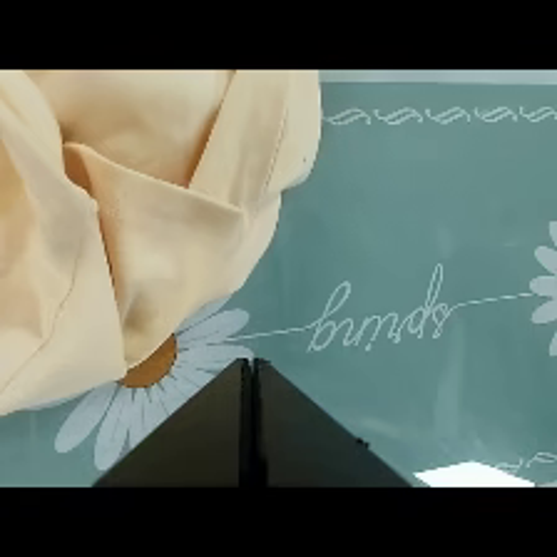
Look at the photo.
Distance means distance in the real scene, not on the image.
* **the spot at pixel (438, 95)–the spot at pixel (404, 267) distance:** 10 centimetres.
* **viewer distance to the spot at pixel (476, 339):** 37 centimetres.
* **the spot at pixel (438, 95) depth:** 35 centimetres.
